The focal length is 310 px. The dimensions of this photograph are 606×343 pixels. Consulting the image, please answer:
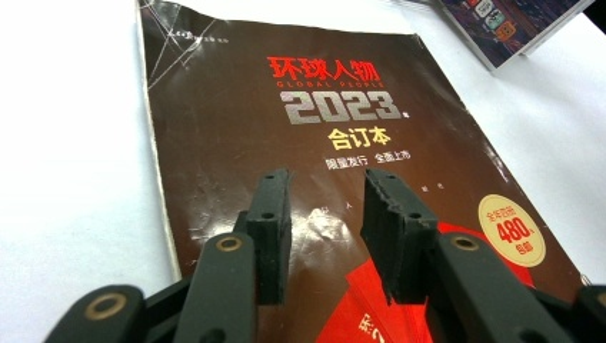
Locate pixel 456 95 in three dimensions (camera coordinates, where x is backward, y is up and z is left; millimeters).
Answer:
(-242, 60, -121)

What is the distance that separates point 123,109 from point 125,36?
49 mm

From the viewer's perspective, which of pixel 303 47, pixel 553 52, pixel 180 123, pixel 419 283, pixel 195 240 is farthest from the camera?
pixel 553 52

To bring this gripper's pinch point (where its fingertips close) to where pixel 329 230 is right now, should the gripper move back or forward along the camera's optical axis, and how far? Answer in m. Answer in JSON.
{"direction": "forward", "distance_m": 0.028}

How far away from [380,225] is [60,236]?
0.354 ft

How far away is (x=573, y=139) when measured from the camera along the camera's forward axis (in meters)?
0.280

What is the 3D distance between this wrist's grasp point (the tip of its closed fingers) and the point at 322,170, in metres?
0.044

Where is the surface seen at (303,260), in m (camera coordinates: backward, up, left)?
(-0.130, -0.037, 0.000)

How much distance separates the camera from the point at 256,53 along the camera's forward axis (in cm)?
18.2

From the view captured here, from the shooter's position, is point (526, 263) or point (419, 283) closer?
point (419, 283)

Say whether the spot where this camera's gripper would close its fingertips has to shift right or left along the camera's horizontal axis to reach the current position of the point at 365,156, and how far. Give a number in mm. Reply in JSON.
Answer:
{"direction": "right", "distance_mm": 25}

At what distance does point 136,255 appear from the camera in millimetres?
112

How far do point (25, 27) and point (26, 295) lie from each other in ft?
0.403

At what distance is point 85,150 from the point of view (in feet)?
0.407

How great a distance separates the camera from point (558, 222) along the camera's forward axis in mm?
209

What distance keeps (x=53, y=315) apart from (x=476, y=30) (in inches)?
14.07

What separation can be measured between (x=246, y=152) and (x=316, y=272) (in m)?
0.063

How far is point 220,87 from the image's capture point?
0.160m

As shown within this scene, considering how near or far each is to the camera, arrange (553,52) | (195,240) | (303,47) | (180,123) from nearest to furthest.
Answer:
(195,240)
(180,123)
(303,47)
(553,52)

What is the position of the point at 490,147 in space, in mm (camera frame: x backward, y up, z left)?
(-221, 17, -135)

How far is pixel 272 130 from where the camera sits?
15.8 cm

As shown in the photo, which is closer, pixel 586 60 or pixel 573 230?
pixel 573 230

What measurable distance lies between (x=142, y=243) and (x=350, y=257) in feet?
0.280

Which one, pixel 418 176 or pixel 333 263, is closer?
pixel 333 263

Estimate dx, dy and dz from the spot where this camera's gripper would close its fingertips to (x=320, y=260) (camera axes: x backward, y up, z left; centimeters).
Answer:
(-1.9, -3.1, 0.2)

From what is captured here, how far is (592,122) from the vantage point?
12.39 inches

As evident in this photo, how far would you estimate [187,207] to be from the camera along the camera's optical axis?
123 mm
